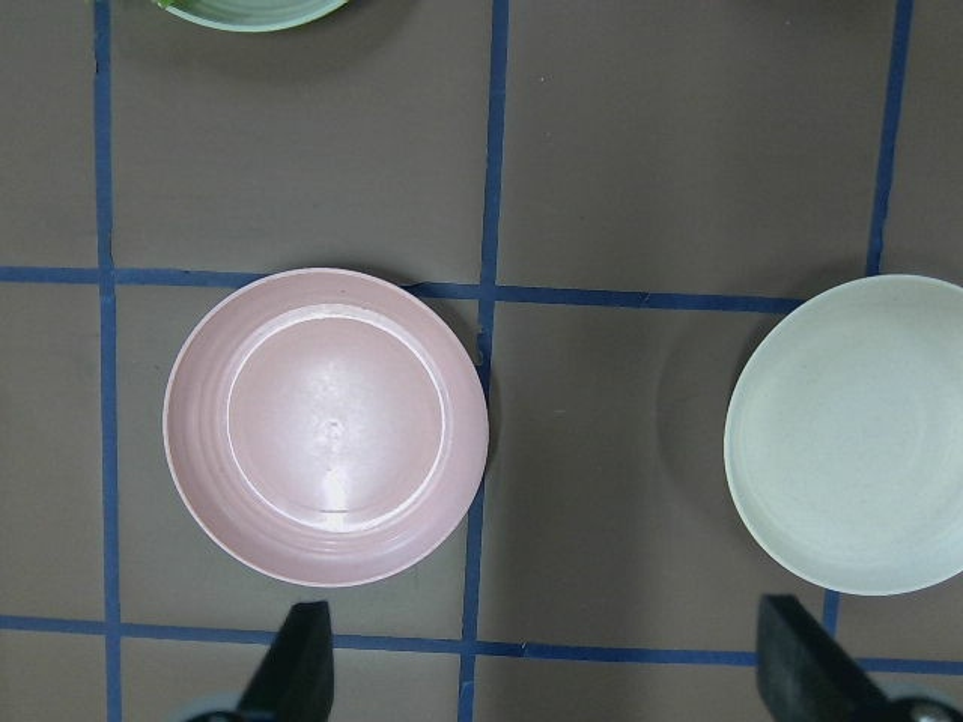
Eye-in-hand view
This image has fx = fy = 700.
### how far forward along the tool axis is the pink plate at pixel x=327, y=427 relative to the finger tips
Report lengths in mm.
298 millimeters

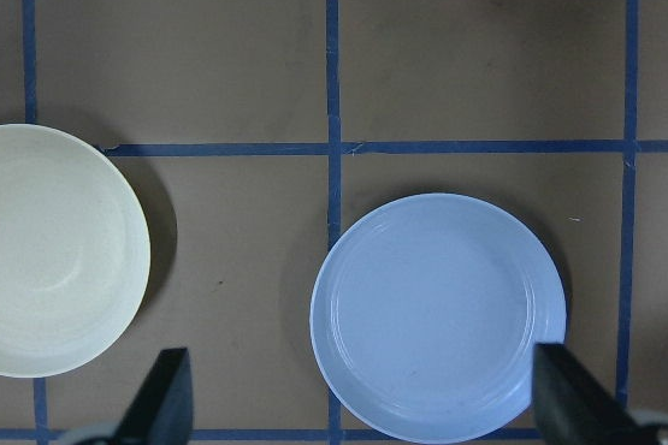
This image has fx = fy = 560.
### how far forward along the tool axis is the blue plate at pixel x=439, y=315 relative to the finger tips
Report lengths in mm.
291 millimeters

